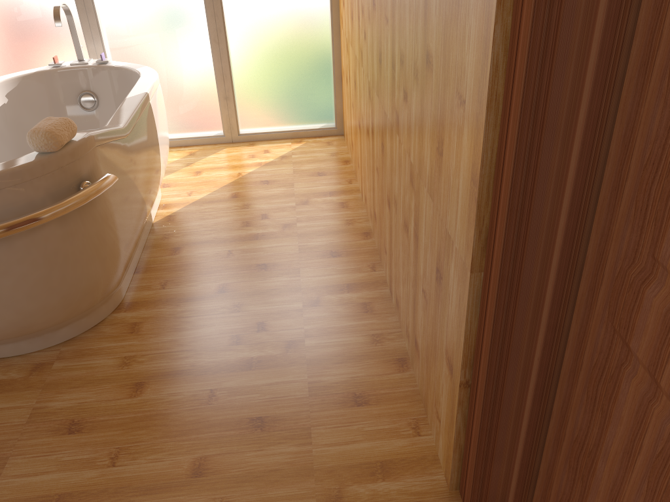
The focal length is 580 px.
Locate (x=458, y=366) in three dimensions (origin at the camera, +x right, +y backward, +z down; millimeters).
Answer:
(268, -1253, 249)

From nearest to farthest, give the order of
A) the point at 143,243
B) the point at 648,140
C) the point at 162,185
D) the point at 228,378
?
1. the point at 648,140
2. the point at 228,378
3. the point at 143,243
4. the point at 162,185

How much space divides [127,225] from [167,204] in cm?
82

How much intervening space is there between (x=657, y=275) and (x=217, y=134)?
3.14 m

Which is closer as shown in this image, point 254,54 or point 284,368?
point 284,368

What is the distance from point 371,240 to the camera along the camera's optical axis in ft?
8.27

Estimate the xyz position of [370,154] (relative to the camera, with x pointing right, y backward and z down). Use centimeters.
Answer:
(15, -245, -41)

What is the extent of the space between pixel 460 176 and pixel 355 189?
186 centimetres

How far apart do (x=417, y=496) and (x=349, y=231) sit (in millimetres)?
1360

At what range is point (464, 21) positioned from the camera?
1020 millimetres

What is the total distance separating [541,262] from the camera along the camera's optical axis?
40.1 inches

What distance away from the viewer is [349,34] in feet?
9.44

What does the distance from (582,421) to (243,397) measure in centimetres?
103

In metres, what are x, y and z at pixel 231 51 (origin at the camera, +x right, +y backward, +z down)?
(-0.60, -3.38, -1.16)

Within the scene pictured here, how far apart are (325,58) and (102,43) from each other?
126 centimetres

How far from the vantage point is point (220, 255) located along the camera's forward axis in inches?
97.0

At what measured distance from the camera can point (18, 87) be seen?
2.87 m

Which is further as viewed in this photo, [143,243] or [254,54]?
[254,54]

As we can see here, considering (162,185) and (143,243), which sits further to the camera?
(162,185)

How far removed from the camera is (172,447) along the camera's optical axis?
161 centimetres

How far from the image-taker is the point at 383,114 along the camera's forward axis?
2.01 meters

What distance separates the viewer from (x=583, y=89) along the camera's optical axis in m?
0.84

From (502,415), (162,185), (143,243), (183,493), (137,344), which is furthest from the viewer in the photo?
(162,185)
